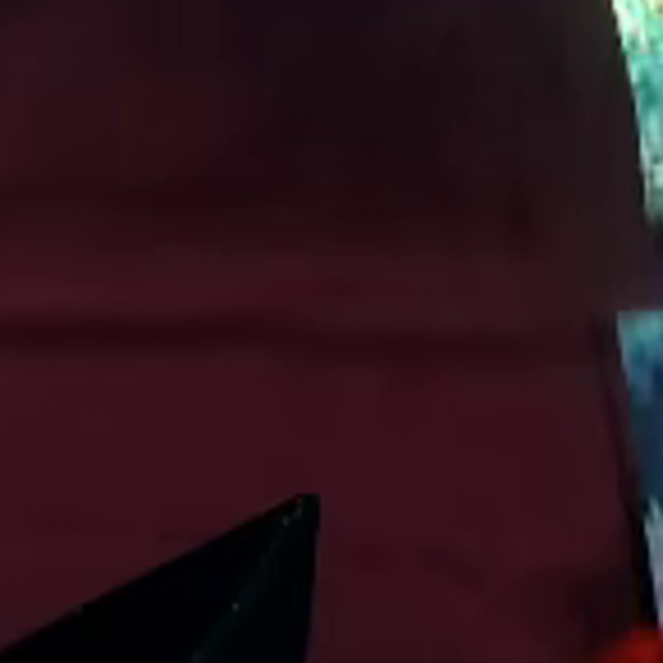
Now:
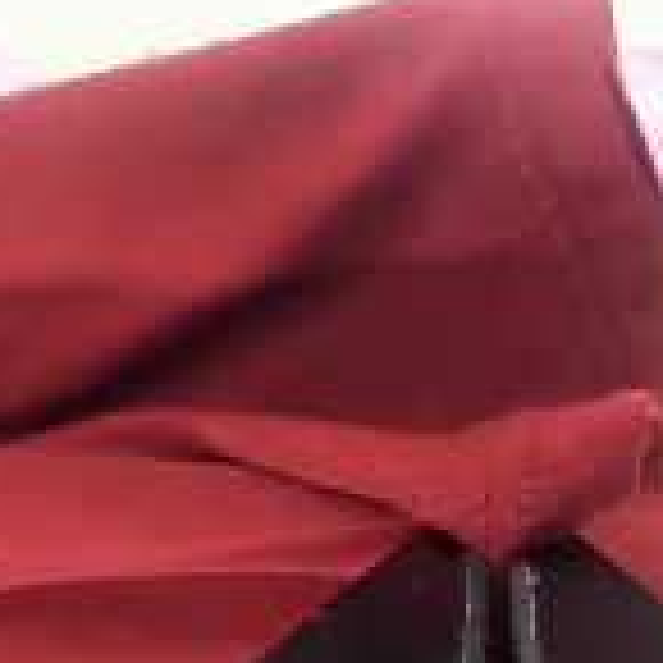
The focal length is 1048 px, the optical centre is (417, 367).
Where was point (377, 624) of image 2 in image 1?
on the gripper
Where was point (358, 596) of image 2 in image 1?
on the gripper
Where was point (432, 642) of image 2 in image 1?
on the gripper
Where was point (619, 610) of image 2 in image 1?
on the gripper
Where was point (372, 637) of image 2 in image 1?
on the gripper
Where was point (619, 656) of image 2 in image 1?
on the gripper
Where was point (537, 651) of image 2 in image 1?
on the gripper
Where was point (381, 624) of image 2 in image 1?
on the gripper
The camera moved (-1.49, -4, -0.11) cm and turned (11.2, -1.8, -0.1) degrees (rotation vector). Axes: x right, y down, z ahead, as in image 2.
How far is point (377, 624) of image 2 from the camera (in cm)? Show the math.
Same point in image 1: it moves with the camera, so can't triangulate
Depth by eye ≈ 11.3 cm
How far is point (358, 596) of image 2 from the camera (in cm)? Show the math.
Same point in image 1: it moves with the camera, so can't triangulate
Depth by eye ≈ 12.1 cm
